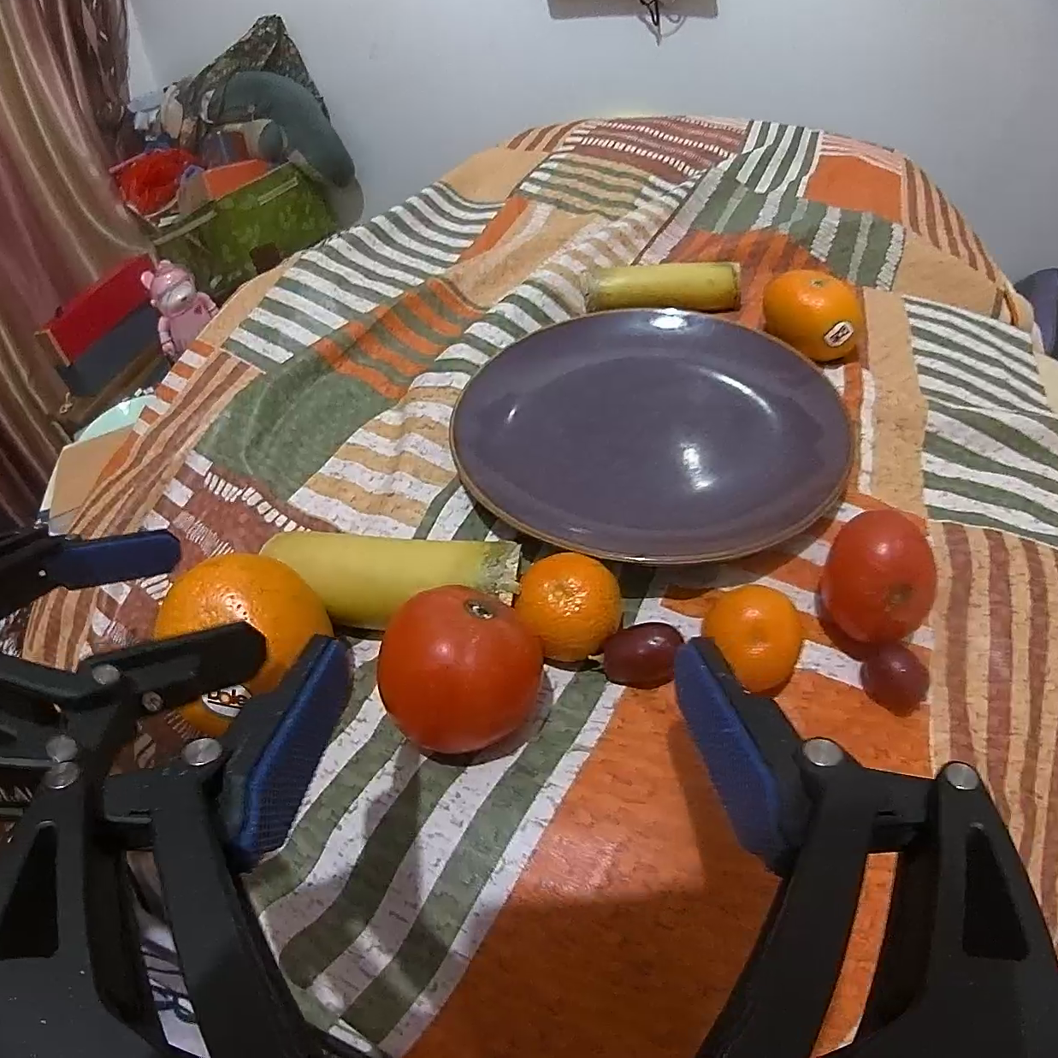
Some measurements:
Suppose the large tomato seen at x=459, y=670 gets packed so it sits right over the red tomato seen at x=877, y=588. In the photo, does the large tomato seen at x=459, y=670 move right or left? Right
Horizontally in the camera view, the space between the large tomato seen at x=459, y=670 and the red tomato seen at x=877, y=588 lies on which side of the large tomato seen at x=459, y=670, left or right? Right
